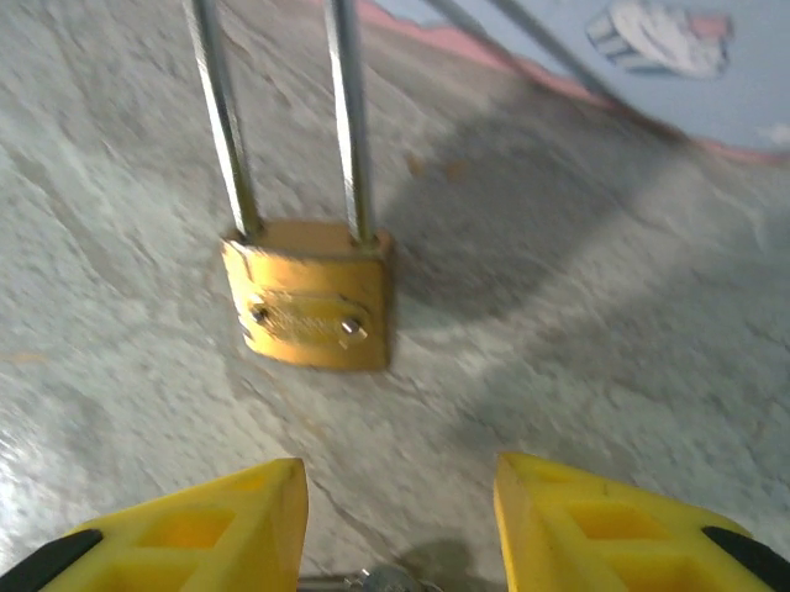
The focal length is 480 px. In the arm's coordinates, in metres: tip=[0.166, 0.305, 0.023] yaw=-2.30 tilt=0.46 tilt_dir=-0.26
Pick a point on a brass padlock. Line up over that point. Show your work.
Brass padlock: at (311, 280)
Where the gripper would land: (410, 463)
Gap right in the picture ~ -0.012 m
Gap up in the picture ~ 0.039 m
Picture right, in the arm's axes = (cos(yaw), sin(yaw)) = (cos(-2.30), sin(-2.30)) = (-0.666, -0.746)
Picture up, in the arm's axes = (-sin(yaw), cos(yaw)) = (0.746, -0.666)
Move = gap right * picture right + gap up * picture up = -0.012 * (-0.666, -0.746) + 0.039 * (0.746, -0.666) = (0.037, -0.017) m
Target = tip + move = (0.166, 0.305) + (0.037, -0.017) = (0.203, 0.288) m
Length of the move = sqrt(0.037**2 + (-0.017)**2) = 0.041 m
Lined up already (within 0.02 m)? 0.041 >= 0.02, so no
